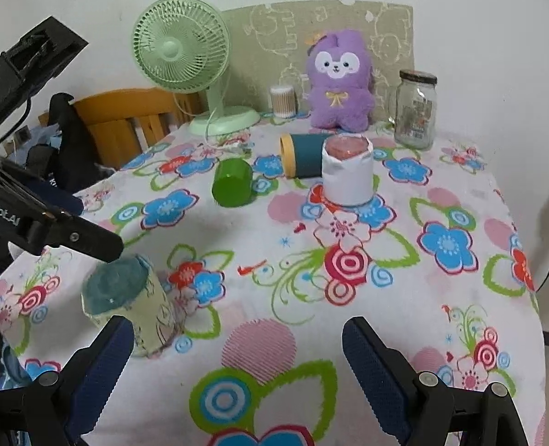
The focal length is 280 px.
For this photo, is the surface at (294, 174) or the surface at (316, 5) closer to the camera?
the surface at (294, 174)
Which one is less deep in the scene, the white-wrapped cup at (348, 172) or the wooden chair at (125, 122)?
the white-wrapped cup
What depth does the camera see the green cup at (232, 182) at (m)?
0.349 m
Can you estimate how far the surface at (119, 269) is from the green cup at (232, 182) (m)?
0.188 m
